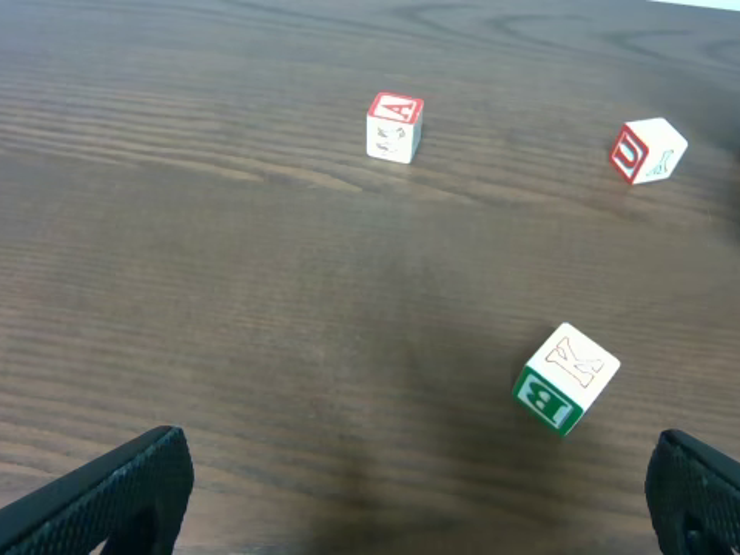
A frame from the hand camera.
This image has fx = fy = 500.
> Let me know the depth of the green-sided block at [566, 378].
Somewhere near 20 centimeters.
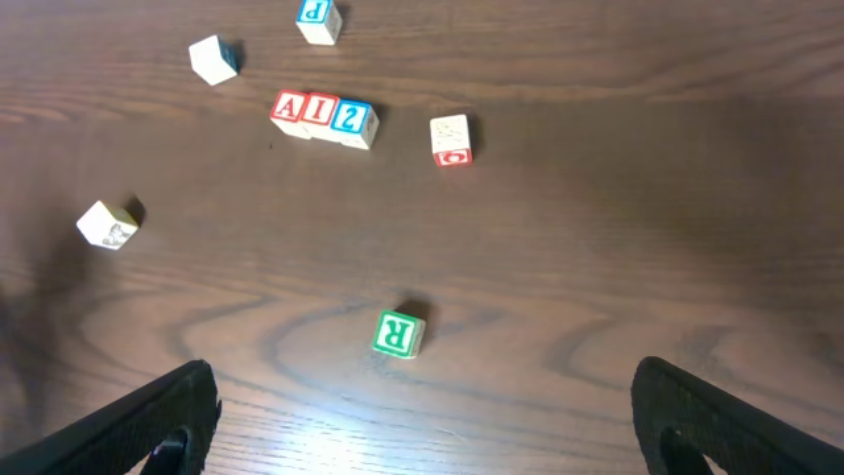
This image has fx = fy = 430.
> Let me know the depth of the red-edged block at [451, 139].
Somewhere near 34 centimeters.
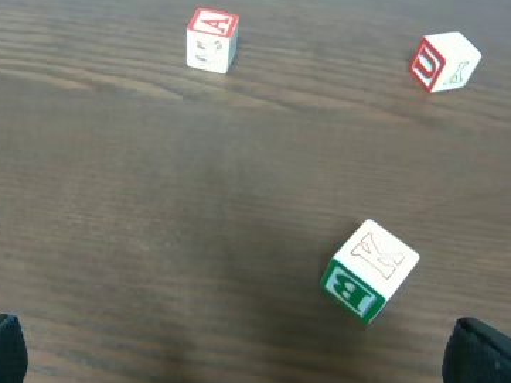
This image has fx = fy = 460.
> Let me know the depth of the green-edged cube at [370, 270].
Somewhere near 20 centimeters.
